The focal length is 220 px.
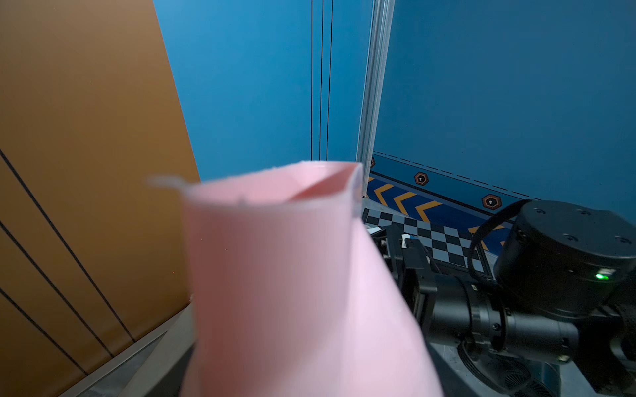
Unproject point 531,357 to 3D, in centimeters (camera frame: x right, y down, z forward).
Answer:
(16.8, 11.6, 17.0)

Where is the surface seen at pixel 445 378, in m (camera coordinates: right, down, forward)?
(0.046, 0.059, 0.076)

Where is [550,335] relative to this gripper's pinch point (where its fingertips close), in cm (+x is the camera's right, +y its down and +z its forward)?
(17.4, 4.6, 6.6)

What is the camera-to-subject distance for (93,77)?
28.7 centimetres

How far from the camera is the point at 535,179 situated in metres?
0.56

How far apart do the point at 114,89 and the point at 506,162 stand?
836mm

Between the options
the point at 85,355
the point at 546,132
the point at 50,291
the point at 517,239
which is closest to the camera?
the point at 517,239

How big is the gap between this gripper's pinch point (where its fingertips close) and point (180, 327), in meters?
0.43

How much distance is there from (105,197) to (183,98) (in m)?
0.18

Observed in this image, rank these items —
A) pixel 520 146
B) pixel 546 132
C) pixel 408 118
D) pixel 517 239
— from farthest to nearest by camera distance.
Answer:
pixel 408 118, pixel 520 146, pixel 546 132, pixel 517 239

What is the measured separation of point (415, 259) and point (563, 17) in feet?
2.02

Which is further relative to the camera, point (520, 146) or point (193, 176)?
point (520, 146)

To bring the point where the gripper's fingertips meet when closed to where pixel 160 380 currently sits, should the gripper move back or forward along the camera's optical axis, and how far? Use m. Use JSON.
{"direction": "back", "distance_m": 0.027}

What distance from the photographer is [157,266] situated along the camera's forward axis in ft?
1.41

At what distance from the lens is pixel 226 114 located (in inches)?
17.01

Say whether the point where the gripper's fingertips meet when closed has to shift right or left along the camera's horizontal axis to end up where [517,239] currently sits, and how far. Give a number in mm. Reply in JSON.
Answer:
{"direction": "right", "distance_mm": 152}

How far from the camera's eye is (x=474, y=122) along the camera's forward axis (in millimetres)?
602

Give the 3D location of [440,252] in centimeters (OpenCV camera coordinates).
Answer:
(32.8, 13.7, 56.7)

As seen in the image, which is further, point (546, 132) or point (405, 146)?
point (405, 146)

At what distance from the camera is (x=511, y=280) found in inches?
6.69

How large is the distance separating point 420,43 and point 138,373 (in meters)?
0.80

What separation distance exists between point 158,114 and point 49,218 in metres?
0.19

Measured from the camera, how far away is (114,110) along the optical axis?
0.31 m

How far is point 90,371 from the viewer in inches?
15.89

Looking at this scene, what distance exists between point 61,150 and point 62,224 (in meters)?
0.10

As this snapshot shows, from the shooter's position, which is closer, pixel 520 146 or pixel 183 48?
pixel 183 48

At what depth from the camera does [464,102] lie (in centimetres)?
60.1
